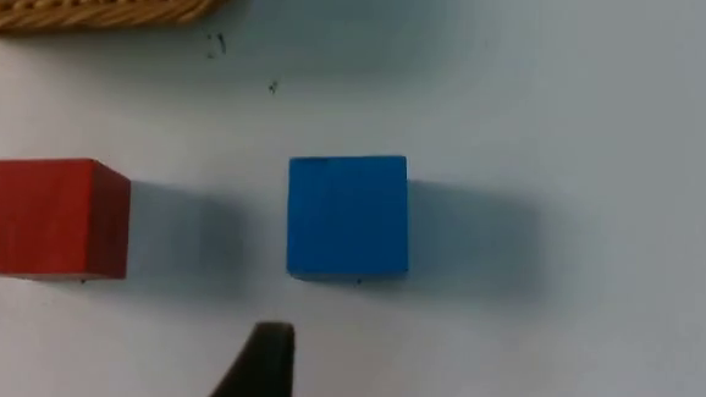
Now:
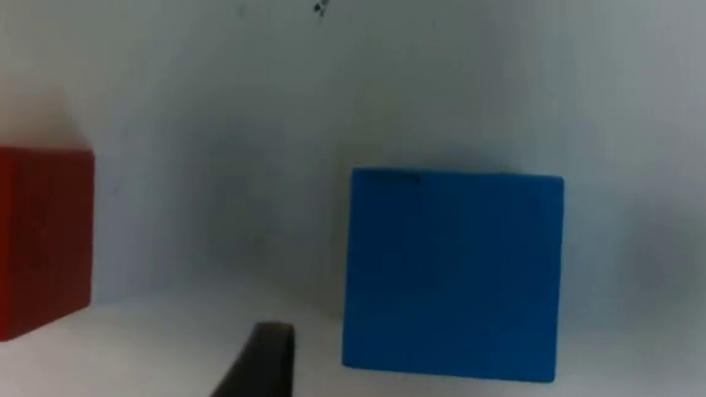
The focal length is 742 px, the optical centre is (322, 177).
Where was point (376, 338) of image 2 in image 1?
[305, 252]
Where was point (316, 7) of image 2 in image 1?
[270, 88]
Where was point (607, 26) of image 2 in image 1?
[442, 92]
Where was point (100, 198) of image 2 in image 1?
[135, 210]
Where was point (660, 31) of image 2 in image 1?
[473, 94]
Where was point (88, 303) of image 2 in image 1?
[125, 277]
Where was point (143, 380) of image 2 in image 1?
[161, 328]
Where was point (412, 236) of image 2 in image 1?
[324, 193]
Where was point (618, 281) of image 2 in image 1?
[461, 242]
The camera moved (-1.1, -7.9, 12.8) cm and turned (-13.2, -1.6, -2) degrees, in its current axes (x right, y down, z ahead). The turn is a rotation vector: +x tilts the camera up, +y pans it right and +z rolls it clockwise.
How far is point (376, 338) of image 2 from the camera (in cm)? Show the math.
Match in image 1: (305, 252)
Lens distortion: small
Without the rotation = (305, 252) rotated by (13.2, 1.6, 2) degrees = (326, 80)
Shift in y = 80 - 338 = -258 px
Pixels from centre = 80 - 177 = -97 px
Depth = (focal length * move down - pixels from centre * move ahead) / shift = (742 * (-7.9) - (-97) * 12.8) / (-258) = (-5861.8 - (-1241.6)) / (-258) = -4620.2 / (-258) = 17.9 cm
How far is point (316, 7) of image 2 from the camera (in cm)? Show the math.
Match in image 1: (270, 88)
Lens distortion: small
Without the rotation = (270, 88) rotated by (13.2, 1.6, 2) degrees = (295, -95)
Shift in y = -95 - 7 = -102 px
Pixels from centre = -95 - 177 = -272 px
Depth = (focal length * move down - pixels from centre * move ahead) / shift = (742 * (-7.9) - (-272) * 12.8) / (-102) = (-5861.8 - (-3481.6)) / (-102) = -2380.2 / (-102) = 23.3 cm
